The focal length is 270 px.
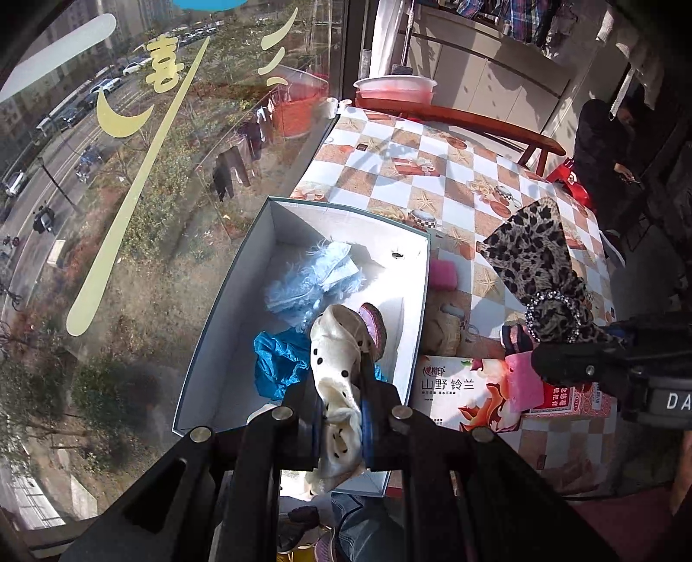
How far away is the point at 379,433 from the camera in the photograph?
2.86 inches

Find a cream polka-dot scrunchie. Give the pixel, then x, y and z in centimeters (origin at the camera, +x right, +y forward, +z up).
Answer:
[340,367], at (0.0, 8.6, -2.4)

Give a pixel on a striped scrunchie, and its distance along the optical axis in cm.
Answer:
(376, 324), 29.5 cm

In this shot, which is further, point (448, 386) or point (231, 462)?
point (448, 386)

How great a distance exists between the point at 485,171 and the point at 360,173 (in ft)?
0.99

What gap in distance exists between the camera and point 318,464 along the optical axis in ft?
0.25

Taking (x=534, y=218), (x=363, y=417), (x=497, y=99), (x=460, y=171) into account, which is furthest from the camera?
(x=497, y=99)

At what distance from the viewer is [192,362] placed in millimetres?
217

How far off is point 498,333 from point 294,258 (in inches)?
12.82

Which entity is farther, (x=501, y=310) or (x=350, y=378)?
(x=501, y=310)

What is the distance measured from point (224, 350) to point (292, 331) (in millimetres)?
84

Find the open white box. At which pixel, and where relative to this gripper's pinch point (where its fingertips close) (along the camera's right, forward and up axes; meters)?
(225,328), offset (-0.125, 0.141, -0.002)

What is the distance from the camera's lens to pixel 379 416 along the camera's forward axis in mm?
78

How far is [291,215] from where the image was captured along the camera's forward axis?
32.4 centimetres

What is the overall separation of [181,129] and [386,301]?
37.3 cm

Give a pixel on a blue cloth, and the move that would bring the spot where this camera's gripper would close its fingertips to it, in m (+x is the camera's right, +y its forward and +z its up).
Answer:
[279,362], offset (-0.063, 0.139, -0.037)

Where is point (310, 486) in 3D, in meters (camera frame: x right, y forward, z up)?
(-0.010, 0.077, -0.069)

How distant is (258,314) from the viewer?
0.34 metres

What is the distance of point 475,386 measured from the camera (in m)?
0.25

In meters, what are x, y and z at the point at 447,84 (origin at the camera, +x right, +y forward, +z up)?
(0.692, 1.192, 1.339)

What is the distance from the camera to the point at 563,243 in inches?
3.76
